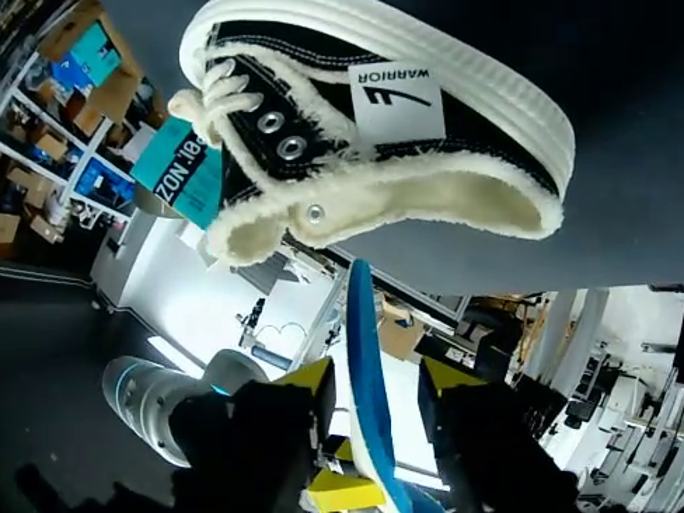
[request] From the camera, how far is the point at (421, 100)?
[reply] 0.10 meters
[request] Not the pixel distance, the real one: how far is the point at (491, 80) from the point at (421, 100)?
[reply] 0.04 meters
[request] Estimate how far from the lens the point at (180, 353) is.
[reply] 3.37 meters
